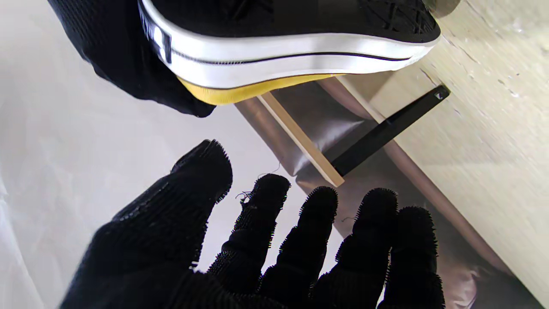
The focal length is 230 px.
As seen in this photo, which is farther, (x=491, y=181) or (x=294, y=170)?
(x=294, y=170)

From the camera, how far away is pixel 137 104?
60.3cm

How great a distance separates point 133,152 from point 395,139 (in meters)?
0.609

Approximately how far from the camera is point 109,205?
592 mm

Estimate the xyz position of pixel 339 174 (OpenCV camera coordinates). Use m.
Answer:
(0.085, 0.012, 0.279)

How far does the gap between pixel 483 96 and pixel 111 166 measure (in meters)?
0.719

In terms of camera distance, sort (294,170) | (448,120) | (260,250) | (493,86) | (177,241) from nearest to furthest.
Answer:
(177,241), (260,250), (493,86), (448,120), (294,170)

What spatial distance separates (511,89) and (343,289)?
231 mm

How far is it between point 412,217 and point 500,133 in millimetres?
220

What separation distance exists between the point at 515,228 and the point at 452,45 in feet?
0.907

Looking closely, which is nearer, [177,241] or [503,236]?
[177,241]

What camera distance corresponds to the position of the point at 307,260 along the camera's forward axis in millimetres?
107

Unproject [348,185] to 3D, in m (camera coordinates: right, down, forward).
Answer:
(0.168, 0.045, 0.491)

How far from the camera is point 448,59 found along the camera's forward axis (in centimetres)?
22.8

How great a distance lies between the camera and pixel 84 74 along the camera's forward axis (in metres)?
0.611

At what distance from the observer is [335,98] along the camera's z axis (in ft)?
1.735

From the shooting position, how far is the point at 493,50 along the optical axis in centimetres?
18.4

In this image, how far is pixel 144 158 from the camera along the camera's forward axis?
594 millimetres

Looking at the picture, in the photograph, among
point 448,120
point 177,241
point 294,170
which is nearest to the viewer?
point 177,241

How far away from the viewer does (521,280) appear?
15.31 inches

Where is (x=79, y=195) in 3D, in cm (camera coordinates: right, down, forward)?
(-48.9, 8.2, 60.1)

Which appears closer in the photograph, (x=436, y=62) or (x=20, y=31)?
(x=436, y=62)

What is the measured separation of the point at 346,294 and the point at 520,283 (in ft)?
1.940
